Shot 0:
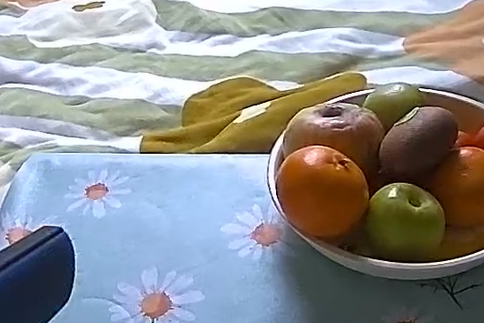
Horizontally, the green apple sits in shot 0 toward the right.
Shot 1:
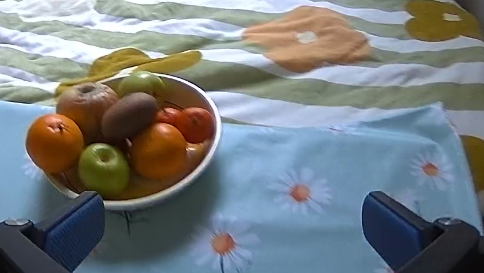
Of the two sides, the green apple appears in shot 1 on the left.
